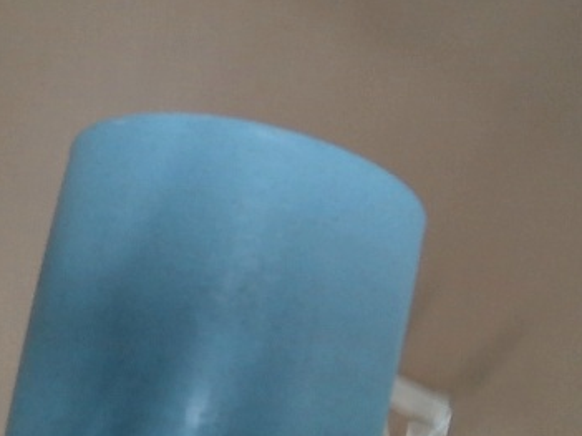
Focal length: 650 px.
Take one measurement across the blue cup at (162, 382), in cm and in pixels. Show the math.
True size ≈ 6.8 cm
Opposite edges: (24, 353), (382, 430)
Size in the image = √((382 − 24)² + (430 − 353)²) = 366 px
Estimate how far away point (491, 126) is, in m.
0.405
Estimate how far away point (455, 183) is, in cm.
42.4
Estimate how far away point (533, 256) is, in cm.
44.2
